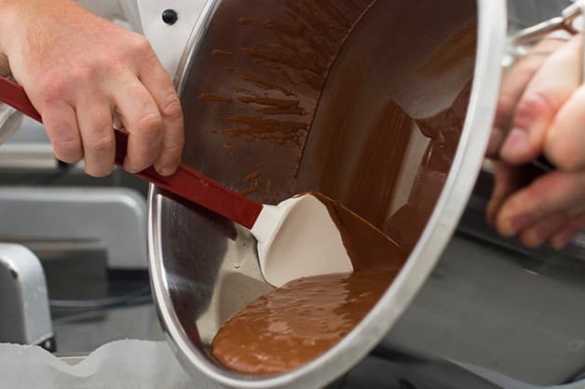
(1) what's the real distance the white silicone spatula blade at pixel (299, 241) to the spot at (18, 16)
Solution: 10.1 inches
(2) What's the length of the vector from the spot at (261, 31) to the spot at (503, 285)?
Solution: 12.5 inches
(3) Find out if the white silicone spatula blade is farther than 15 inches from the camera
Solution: Yes
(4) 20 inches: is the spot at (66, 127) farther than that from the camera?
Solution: Yes
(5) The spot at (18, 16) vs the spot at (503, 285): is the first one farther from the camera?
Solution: Yes
